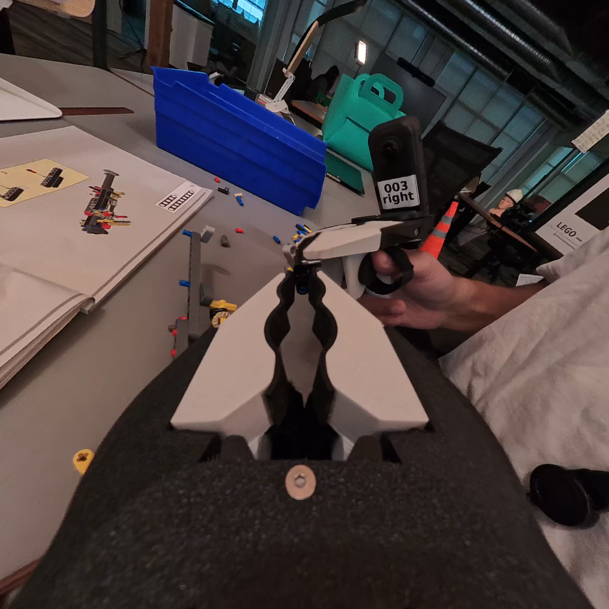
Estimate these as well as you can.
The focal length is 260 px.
The depth at the point at (508, 50) is 4.24 m.
The depth at the point at (126, 126) is 0.43 m.
The depth at the point at (82, 314) is 0.19 m.
The depth at the point at (113, 38) is 3.44 m.
The depth at the point at (165, 2) is 2.92 m.
The depth at the point at (393, 362) is 0.08 m.
The z-distance from the camera to the point at (82, 33) is 3.03 m.
The actual distance between the point at (82, 314) and the point at (393, 362) is close to 0.22 m.
